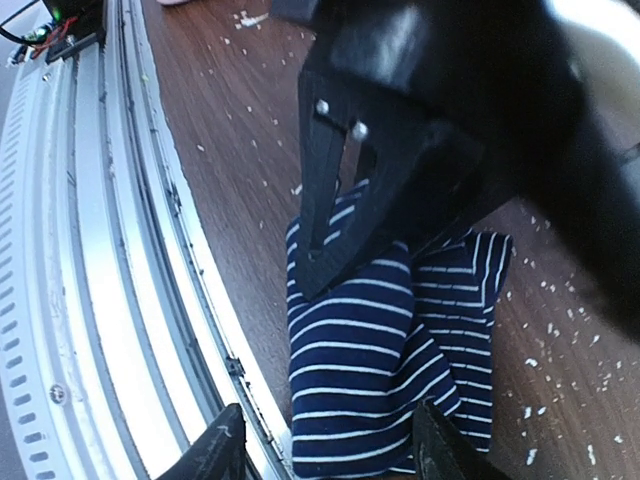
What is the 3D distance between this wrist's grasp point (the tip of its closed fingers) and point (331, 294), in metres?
0.039

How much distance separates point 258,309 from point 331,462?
0.081 metres

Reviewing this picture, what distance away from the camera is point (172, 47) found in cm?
22.4

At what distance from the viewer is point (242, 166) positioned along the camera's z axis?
0.176 m

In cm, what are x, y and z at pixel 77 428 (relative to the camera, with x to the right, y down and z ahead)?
(-12.3, 9.5, 11.9)

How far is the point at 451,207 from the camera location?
101 mm

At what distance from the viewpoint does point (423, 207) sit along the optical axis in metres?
0.082

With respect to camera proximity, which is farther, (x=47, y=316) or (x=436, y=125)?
(x=47, y=316)

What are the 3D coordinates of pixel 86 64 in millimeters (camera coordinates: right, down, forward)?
(-216, -157, 227)

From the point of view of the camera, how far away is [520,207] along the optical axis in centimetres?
16.4

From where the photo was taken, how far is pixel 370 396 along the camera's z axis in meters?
0.088

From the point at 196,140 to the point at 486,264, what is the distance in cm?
16.7

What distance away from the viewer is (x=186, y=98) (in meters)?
0.199

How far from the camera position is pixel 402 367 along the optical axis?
106 mm

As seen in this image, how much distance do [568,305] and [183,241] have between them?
0.201 meters

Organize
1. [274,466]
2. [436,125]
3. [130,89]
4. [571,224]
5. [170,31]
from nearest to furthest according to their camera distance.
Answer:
[436,125], [274,466], [571,224], [130,89], [170,31]

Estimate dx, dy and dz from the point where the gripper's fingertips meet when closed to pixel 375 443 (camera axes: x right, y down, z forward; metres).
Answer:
(0.012, 0.002, -0.011)

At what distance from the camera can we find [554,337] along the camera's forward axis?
137mm

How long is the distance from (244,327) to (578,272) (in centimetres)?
17.5

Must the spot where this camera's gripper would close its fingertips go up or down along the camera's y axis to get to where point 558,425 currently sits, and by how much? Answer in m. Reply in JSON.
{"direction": "down", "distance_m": 0.036}

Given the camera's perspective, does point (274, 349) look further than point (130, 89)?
No

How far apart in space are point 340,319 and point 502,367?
0.092m

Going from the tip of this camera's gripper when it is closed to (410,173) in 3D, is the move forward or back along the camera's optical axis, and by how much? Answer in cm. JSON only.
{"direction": "back", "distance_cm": 2.3}

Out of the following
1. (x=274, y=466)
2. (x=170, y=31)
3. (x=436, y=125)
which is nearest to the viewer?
(x=436, y=125)

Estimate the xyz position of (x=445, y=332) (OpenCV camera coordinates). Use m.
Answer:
(0.046, 0.036, 0.119)

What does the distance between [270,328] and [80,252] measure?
0.119 meters

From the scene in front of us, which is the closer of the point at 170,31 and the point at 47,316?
the point at 47,316
